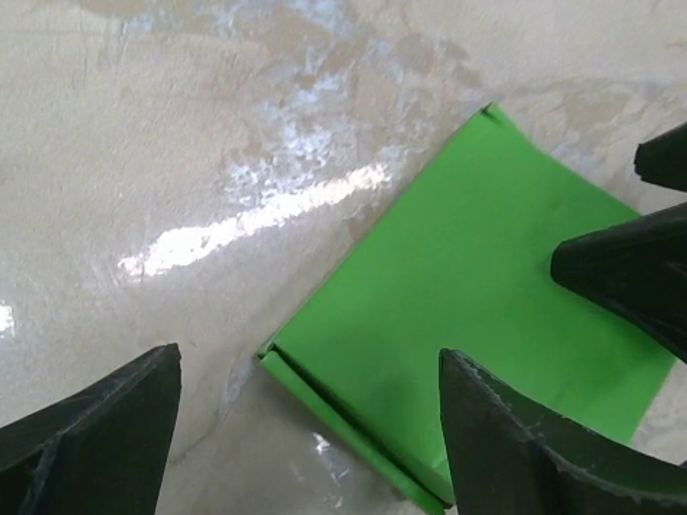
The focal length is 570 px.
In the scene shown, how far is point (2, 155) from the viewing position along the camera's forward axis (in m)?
0.18

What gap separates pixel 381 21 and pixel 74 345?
17.3 centimetres

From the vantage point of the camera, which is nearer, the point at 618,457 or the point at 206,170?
the point at 618,457

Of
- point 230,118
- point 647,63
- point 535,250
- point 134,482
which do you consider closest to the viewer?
point 134,482

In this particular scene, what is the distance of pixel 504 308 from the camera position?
0.18m

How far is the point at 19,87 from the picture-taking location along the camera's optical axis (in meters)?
0.19

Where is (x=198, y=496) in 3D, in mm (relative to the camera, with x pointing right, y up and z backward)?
(-48, -80, -186)

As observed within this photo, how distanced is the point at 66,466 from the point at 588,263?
0.455ft

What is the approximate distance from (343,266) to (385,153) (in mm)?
63

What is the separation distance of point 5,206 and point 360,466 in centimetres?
15.1

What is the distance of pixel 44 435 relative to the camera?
0.09 meters

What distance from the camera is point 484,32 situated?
0.25m

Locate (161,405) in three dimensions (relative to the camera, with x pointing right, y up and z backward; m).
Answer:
(-0.043, -0.035, -0.131)

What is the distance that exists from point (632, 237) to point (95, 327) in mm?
163

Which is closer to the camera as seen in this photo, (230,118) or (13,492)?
(13,492)

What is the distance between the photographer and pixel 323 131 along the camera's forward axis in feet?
0.73

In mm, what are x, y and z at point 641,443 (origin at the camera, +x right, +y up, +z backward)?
(130, -81, -244)

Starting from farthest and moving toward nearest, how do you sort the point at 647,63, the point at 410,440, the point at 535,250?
the point at 647,63 → the point at 535,250 → the point at 410,440

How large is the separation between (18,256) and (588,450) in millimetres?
175

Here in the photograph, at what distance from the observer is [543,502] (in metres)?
0.08

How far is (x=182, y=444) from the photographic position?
187 mm

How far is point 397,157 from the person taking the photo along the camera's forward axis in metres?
0.23
